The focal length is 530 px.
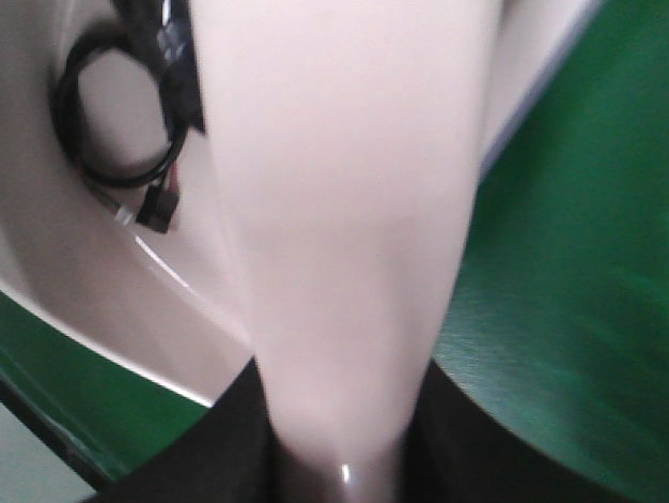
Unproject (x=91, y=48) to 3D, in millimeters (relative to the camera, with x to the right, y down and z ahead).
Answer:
(-89, -75, 193)

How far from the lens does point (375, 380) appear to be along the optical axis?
0.273 ft

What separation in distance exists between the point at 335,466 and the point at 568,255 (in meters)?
0.138

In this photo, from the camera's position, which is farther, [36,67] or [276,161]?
[36,67]

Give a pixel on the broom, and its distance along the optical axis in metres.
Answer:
[333, 211], 0.077 metres

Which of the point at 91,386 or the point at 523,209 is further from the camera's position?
the point at 91,386

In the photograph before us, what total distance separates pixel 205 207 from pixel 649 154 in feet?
0.517

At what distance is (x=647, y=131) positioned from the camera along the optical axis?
17.6cm

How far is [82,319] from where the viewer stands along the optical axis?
0.556ft

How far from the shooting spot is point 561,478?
67mm

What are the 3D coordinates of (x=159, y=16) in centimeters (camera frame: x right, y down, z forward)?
(-5.3, -7.1, 15.9)

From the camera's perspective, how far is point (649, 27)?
168mm

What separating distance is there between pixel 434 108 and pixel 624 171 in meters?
0.135

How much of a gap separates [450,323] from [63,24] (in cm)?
18.1

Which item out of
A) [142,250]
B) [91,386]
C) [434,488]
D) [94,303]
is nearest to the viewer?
[434,488]

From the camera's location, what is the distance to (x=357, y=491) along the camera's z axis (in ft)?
0.287

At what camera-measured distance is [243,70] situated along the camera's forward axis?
73 mm

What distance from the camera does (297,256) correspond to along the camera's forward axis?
7.9 centimetres
